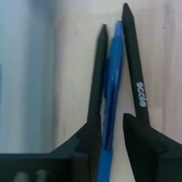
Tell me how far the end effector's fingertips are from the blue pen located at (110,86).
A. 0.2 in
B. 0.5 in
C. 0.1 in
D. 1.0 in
D.
